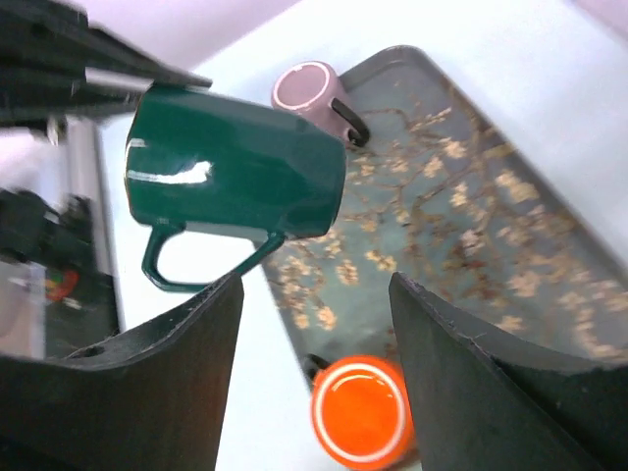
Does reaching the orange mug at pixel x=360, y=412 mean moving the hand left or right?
Right.
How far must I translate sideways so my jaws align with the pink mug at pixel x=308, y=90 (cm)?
Left by 1.0 cm.
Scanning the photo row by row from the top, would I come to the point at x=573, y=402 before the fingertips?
No.
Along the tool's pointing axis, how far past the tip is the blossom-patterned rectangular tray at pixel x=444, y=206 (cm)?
Approximately 20.9 cm.
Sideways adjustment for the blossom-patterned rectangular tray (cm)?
Right by 13.8 cm.
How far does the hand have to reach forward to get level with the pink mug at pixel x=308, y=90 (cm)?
Approximately 32.5 cm.
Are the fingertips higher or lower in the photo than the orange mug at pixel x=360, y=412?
Higher.
